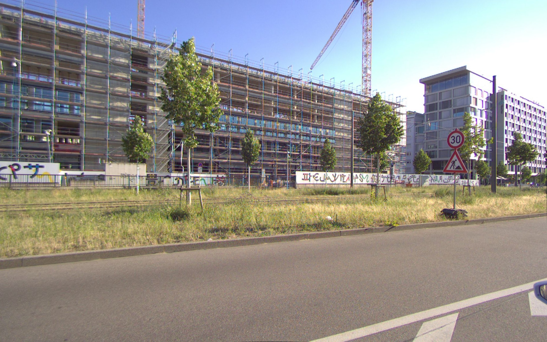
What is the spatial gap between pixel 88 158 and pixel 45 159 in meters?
4.50

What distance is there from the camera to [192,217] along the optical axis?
319 inches

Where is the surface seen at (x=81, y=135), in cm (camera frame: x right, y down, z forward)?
(-2465, -463, 3562)

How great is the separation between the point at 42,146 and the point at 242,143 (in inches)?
1051

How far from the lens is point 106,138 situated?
3767 centimetres

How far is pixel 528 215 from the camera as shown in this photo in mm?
10649

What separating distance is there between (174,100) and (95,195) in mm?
12319

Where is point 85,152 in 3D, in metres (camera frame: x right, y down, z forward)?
(-24.83, -2.54, 36.73)

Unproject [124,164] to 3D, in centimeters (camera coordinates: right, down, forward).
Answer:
(-1857, -96, 3442)

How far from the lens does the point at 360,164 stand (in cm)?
6641

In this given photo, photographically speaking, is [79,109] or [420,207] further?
[79,109]

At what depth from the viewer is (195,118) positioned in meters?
9.51

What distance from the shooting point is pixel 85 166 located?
3729 cm

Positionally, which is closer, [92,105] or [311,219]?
[311,219]

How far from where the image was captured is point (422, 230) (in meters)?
7.42

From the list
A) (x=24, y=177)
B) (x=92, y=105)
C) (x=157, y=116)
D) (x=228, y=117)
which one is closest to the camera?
(x=24, y=177)

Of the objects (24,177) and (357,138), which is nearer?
(357,138)

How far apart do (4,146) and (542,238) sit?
4657 cm

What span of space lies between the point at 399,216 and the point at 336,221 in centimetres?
243

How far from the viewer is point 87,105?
121 feet

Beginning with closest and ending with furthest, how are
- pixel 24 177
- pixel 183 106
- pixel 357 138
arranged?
1. pixel 183 106
2. pixel 357 138
3. pixel 24 177

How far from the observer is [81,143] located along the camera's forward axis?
37013 millimetres

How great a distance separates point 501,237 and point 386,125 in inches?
325
